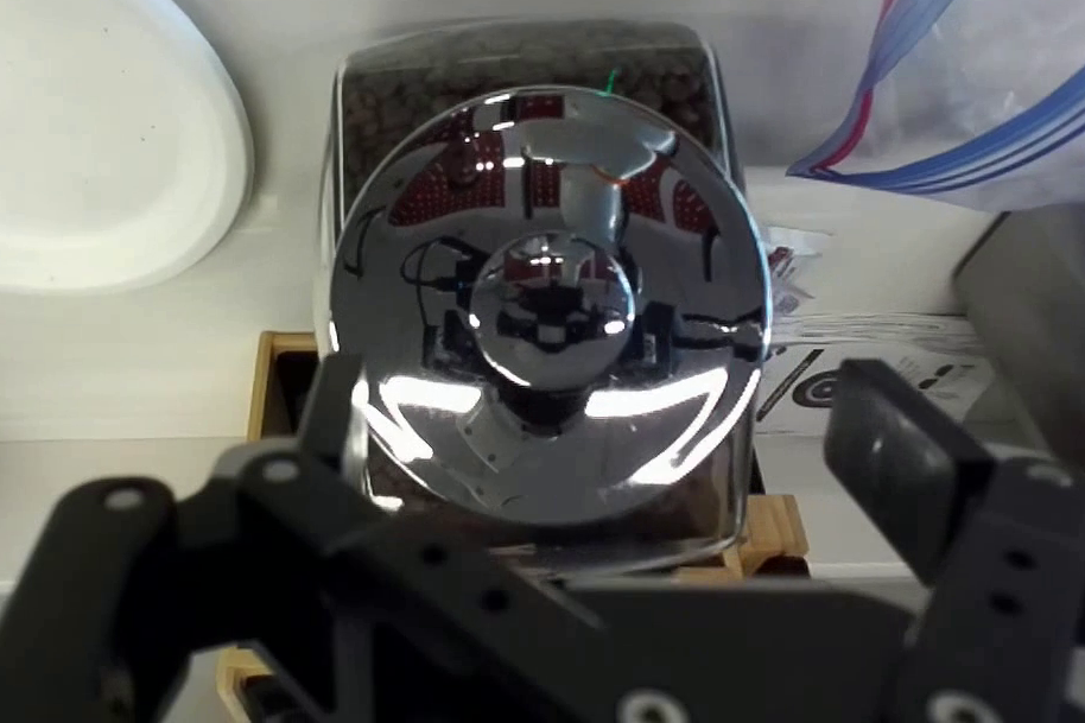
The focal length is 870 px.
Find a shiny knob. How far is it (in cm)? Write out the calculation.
Location: (552, 299)
Edge pixels: (474, 286), (627, 337)
Size in the image = sqrt((627 - 474)^2 + (337 - 286)^2) = 161 px
Actual size ≈ 4.4 cm
Distance = focal length * actual size / size in the image = 870 * 4.4 / 161 = 23.8 cm
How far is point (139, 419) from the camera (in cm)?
60.5
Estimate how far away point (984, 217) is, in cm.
44.4
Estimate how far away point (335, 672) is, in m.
0.100
